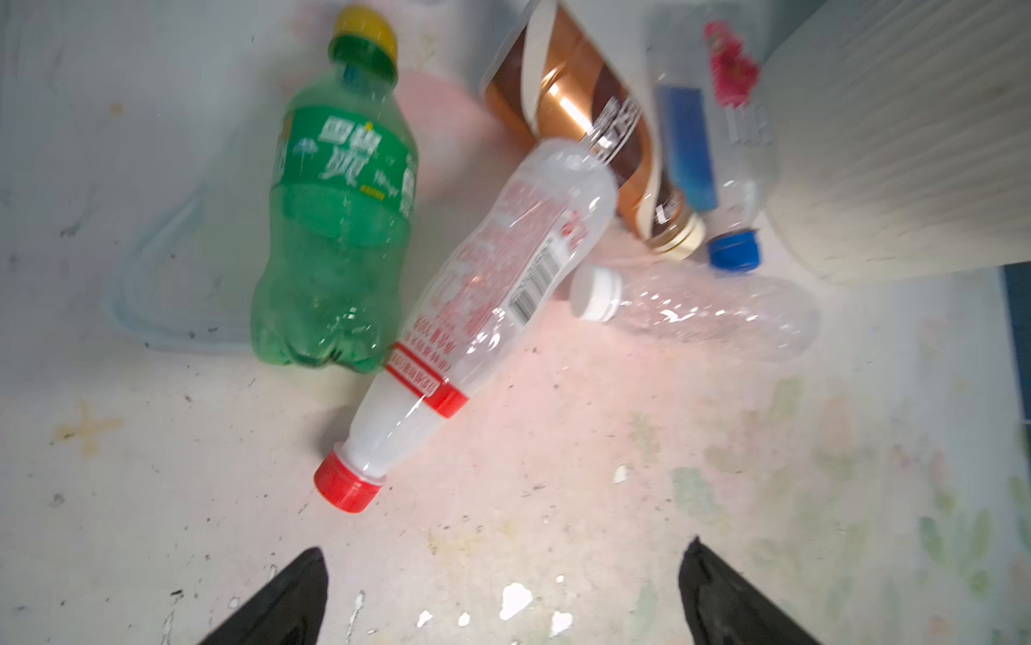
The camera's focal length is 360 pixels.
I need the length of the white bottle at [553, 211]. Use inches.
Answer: 8.0in
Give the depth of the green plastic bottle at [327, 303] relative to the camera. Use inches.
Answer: 5.9in
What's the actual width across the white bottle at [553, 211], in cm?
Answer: 4.8cm
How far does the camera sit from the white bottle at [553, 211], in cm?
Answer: 17.6cm
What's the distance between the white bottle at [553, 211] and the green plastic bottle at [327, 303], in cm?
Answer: 11.1cm
